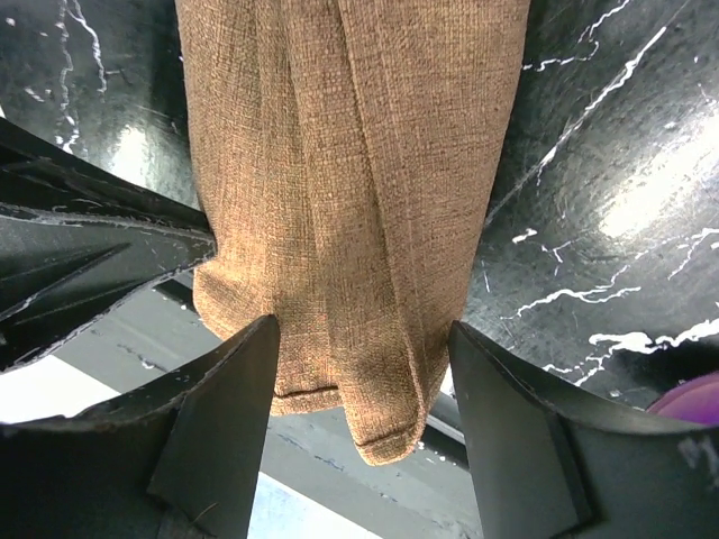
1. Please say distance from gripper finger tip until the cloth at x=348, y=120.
7.1 centimeters.
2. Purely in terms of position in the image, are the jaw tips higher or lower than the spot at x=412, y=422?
Higher.
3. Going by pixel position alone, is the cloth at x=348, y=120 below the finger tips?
No.
